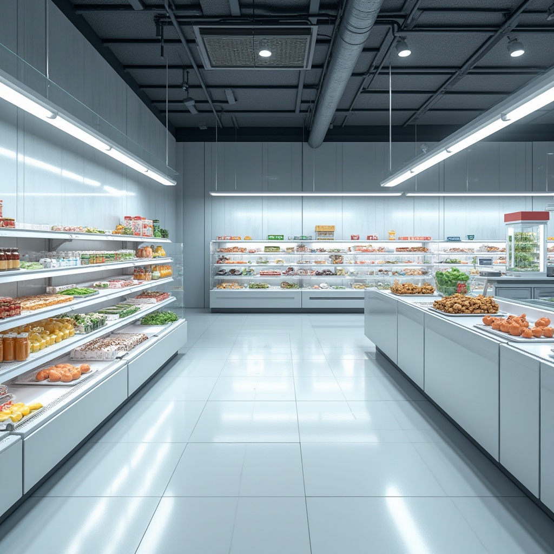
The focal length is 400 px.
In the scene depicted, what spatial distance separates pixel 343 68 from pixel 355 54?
0.41 m

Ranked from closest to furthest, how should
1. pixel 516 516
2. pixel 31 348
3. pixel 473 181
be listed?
pixel 516 516 < pixel 31 348 < pixel 473 181

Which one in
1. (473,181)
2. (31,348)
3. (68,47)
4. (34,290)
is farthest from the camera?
(473,181)

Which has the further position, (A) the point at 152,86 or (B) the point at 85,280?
(A) the point at 152,86

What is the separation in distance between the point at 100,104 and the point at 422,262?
340 inches

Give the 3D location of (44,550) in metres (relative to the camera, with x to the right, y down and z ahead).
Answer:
(-1.21, 1.43, 2.11)

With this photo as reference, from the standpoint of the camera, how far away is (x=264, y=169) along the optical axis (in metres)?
11.0

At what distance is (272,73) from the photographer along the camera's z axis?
7.33 meters

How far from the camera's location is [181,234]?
11164mm

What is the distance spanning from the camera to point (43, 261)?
11.5 ft

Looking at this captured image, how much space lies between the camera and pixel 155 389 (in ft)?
15.4

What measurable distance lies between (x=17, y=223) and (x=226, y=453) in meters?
2.56

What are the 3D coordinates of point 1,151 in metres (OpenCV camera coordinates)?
(-2.45, -1.12, 3.60)

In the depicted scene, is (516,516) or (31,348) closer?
(516,516)

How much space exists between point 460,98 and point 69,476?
31.3ft

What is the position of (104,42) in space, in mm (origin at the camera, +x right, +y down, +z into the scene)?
(-2585, -3518, 6059)

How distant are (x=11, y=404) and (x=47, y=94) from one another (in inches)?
84.9

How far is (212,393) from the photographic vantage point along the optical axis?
4539 millimetres

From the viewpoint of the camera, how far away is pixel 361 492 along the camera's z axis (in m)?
2.64

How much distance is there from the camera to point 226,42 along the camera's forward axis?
4.66 meters

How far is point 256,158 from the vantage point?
10.9m

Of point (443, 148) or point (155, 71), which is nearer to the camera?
point (443, 148)

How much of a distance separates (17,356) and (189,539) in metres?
1.83
